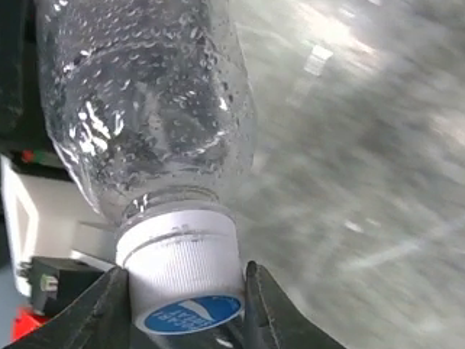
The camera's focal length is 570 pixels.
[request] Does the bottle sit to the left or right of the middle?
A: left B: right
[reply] A
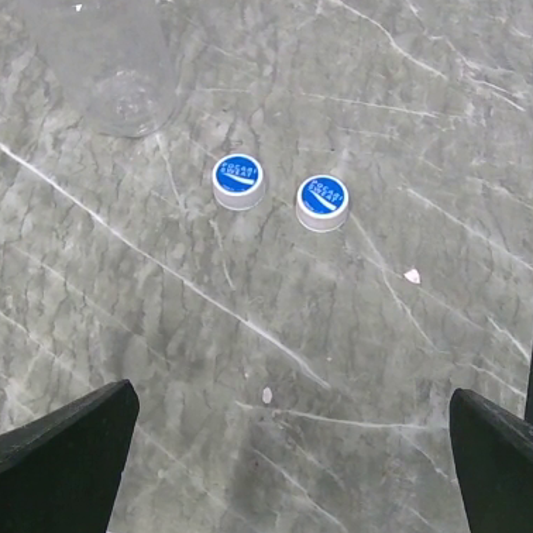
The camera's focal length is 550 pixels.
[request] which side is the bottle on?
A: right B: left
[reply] B
